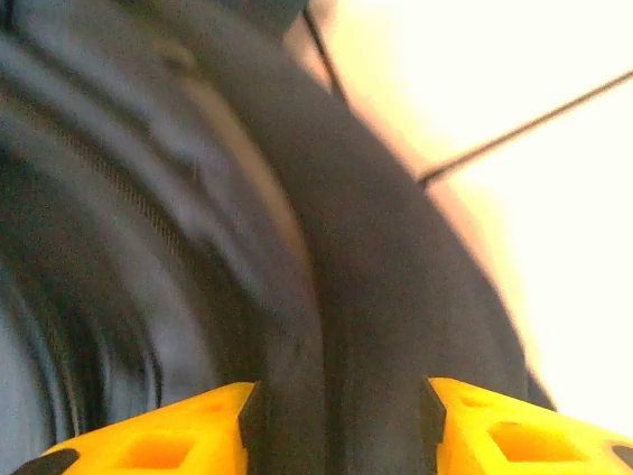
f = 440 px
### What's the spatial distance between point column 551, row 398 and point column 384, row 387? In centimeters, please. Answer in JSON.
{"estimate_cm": 5.3}

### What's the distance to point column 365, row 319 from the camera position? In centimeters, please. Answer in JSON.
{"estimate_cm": 12.8}

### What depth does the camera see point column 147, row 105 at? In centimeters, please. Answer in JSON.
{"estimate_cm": 12.8}

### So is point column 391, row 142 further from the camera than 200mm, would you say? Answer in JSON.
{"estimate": false}

